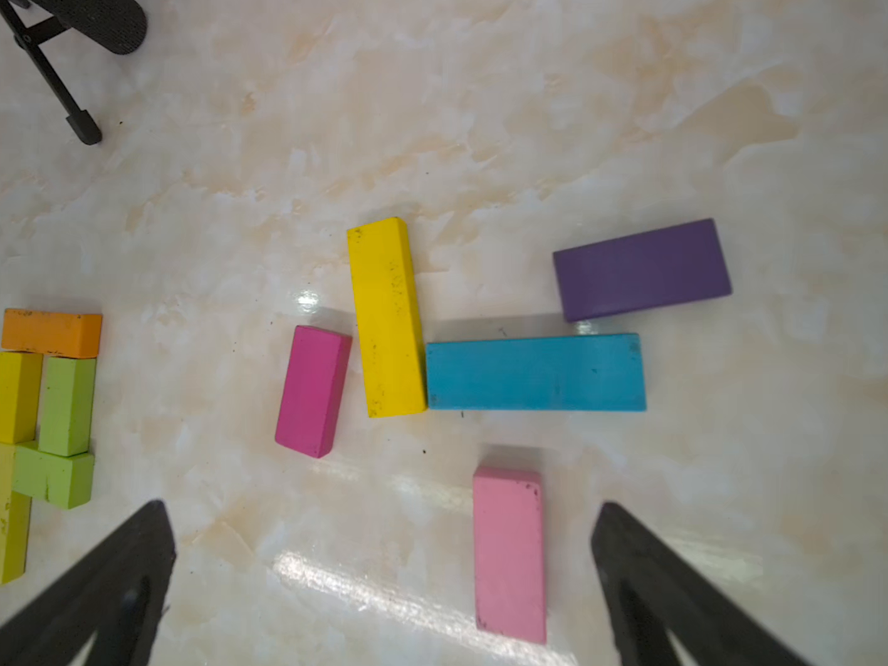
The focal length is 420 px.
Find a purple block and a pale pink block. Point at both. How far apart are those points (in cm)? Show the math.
Purple block: at (658, 268), depth: about 17.1 cm
Pale pink block: at (508, 505), depth: about 18.1 cm
Difference in the image plane: about 11.1 cm
Depth difference = 18.1 - 17.1 = 1.0 cm
Straight-line distance = sqrt(difference in the image plane^2 + depth difference^2) = sqrt(11.1^2 + 1.0^2) = 11.1 cm
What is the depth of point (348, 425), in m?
0.23
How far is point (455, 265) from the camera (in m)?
0.21
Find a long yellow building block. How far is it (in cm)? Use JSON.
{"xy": [19, 367], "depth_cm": 30.4}
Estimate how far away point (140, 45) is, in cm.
31.1
